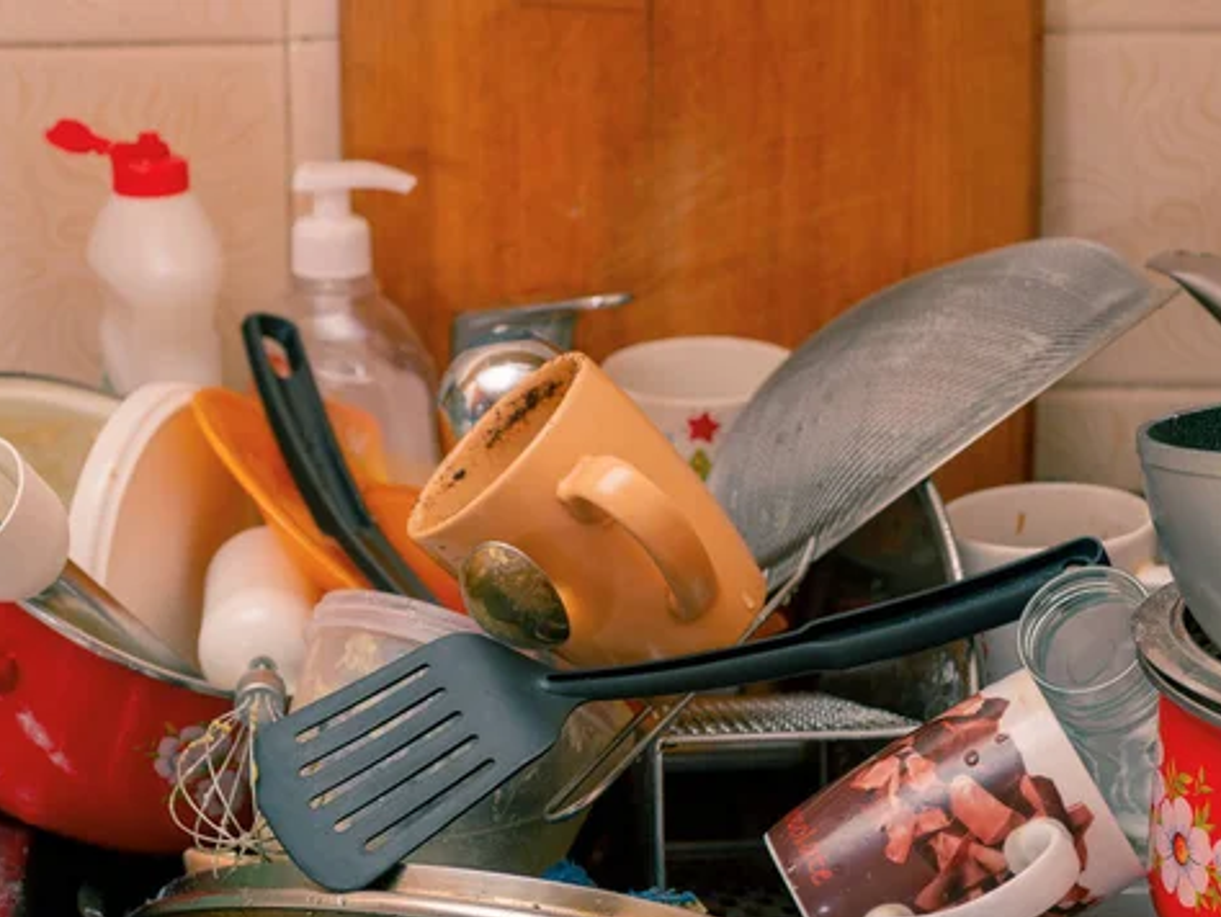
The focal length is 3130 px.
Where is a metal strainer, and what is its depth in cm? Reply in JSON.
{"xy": [915, 385], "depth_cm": 116.7}
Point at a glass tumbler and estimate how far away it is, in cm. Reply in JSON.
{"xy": [1098, 683], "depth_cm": 101.4}
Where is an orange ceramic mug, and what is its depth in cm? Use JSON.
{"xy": [596, 519], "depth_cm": 104.4}
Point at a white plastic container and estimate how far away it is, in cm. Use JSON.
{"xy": [361, 318], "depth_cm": 130.4}
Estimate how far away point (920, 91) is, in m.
1.338
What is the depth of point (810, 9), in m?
1.332
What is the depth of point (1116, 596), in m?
1.020
